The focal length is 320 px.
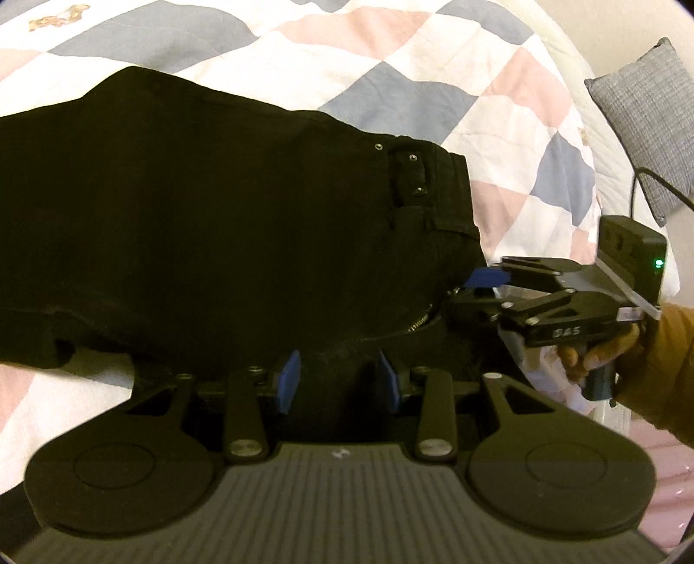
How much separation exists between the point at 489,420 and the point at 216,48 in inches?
12.89

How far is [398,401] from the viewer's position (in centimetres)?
9.2

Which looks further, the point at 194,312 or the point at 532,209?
the point at 532,209

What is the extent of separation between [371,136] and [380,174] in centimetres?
3.7

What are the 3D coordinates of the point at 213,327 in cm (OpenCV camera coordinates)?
(-7.3, 2.5, 16.3)

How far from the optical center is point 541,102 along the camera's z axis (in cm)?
31.3

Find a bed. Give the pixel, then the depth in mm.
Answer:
(499,117), 295 mm

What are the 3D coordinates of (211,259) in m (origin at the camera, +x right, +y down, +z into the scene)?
(-0.080, -0.013, 0.178)

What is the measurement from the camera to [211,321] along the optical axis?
16.3 centimetres

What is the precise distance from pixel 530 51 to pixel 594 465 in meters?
0.49

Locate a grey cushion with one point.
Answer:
[646,126]

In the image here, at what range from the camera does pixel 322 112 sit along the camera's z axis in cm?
23.9

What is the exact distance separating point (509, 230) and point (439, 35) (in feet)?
0.80

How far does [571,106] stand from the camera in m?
0.34

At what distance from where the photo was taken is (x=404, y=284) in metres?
0.23

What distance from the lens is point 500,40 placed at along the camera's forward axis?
296 mm

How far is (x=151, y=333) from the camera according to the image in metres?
0.14

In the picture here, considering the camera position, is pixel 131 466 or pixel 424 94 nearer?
pixel 131 466
